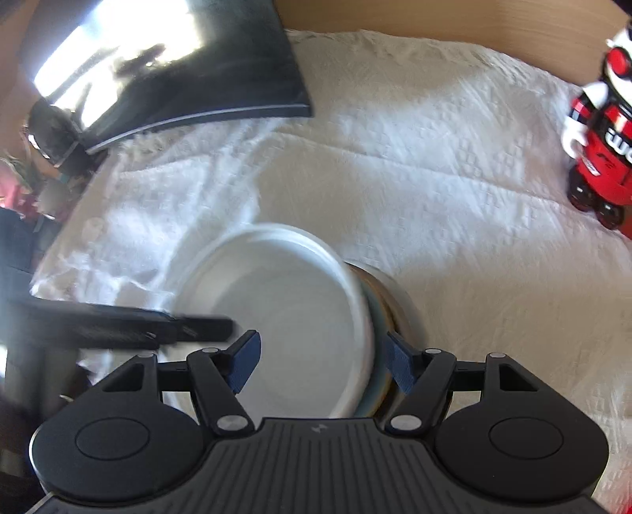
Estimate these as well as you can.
Prompt: How far from the camera would you say point (72, 201) is?
Response: 0.681 m

Prompt: what is distance of point (301, 138) to the camera
Response: 0.330 m

Prompt: Say the depth of point (328, 204).
Response: 0.325 m

